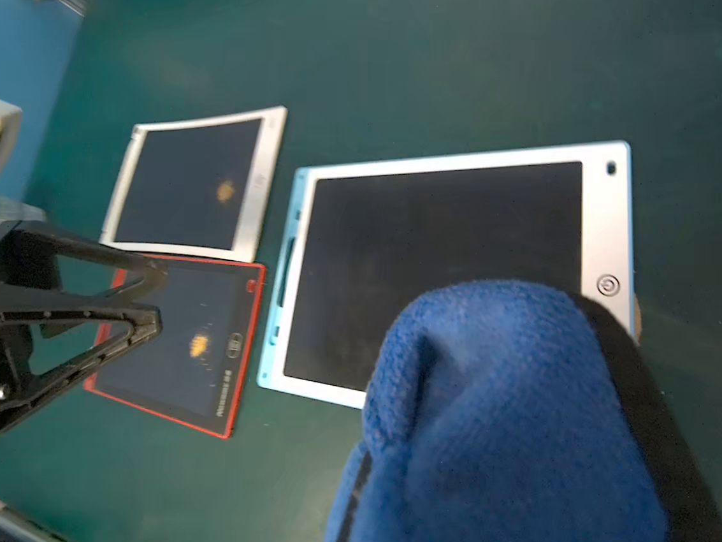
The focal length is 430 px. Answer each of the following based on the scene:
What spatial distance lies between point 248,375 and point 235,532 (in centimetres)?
11.4

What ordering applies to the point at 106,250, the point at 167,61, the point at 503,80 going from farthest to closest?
the point at 167,61 > the point at 503,80 > the point at 106,250

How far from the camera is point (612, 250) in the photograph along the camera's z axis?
26.9cm

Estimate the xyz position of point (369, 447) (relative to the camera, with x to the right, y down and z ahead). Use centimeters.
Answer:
(0.2, 3.1, 8.6)

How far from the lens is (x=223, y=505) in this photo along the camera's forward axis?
1.238 ft

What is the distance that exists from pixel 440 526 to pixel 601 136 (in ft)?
0.97

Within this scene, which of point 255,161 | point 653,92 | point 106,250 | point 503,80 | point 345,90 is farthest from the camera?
point 255,161

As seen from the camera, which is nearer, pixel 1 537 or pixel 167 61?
pixel 1 537

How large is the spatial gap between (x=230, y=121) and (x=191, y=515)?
36.7 centimetres

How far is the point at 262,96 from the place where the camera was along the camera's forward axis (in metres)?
0.47

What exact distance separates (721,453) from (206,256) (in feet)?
1.43

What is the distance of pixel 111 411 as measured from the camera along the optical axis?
476 millimetres

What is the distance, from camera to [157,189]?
52.6 centimetres

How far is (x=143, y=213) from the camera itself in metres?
0.53

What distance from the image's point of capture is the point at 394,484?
76 millimetres

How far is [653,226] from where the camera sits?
0.856 ft

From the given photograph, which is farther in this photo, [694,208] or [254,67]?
[254,67]

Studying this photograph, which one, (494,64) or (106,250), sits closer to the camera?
(106,250)

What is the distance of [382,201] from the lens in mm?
366

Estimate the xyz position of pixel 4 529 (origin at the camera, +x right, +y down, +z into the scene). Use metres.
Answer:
(-0.382, 0.257, 0.508)

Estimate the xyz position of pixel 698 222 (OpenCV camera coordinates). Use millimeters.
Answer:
(208, -28, 249)

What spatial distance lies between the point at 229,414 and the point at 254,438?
3.3cm

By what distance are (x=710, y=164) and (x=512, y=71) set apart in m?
0.15
